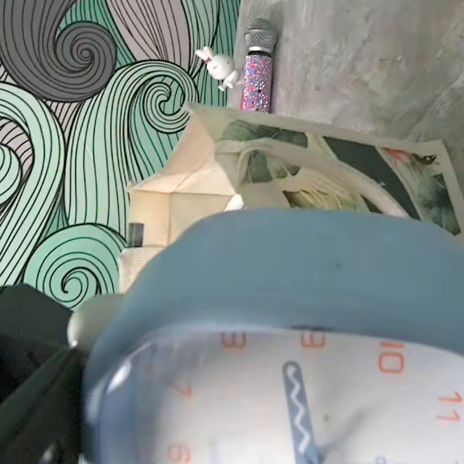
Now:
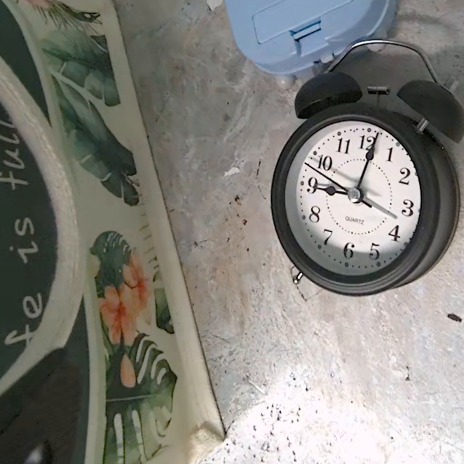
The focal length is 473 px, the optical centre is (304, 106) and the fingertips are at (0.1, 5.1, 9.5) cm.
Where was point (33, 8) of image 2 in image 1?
[403, 165]
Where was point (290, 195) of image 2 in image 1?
out of view
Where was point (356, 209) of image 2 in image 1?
out of view
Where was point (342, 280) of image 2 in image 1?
out of view
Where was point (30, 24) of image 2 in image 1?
[408, 182]
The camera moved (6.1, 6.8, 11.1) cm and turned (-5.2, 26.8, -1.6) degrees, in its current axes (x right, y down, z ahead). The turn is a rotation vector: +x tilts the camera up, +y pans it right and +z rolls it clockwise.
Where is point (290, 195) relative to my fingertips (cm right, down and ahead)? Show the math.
Match in image 1: out of view, so can't triangulate
Depth: about 23.7 cm
Right of the camera: about -0.7 cm
Down from the camera: about 4.2 cm
From the fingertips = (right, down, depth) - fingertips = (-0.7, 4.2, 23.7) - (0.1, 5.1, 9.5) = (-0.8, -0.9, 14.2) cm
Between the fingers? no
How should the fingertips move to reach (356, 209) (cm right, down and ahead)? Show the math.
Match in image 1: out of view, so can't triangulate
Depth: about 22.7 cm
Right of the camera: about 2.5 cm
Down from the camera: about 4.6 cm
From the fingertips = (right, down, depth) - fingertips = (2.5, 4.6, 22.7) - (0.1, 5.1, 9.5) = (2.4, -0.5, 13.2) cm
Between the fingers? no
